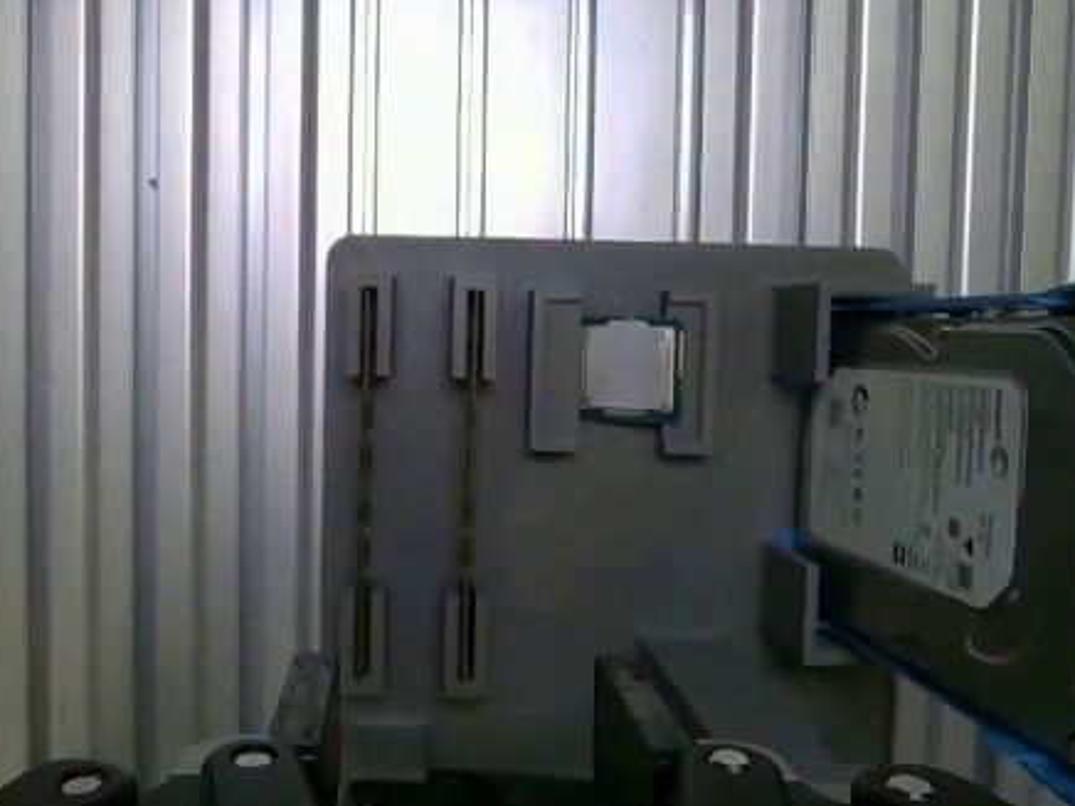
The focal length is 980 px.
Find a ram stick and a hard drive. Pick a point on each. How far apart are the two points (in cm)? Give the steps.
Ram stick: pixel (368, 491), depth: about 34.8 cm
Hard drive: pixel (955, 518), depth: about 25.4 cm
Gap across the image: about 15.7 cm
Depth gap = 34.8 - 25.4 = 9.4 cm
Straight-line distance = sqrt(gap across the image^2 + depth gap^2) = sqrt(15.7^2 + 9.4^2) = 18.3 cm
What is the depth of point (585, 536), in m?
0.35
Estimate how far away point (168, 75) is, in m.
0.35
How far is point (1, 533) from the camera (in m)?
0.36
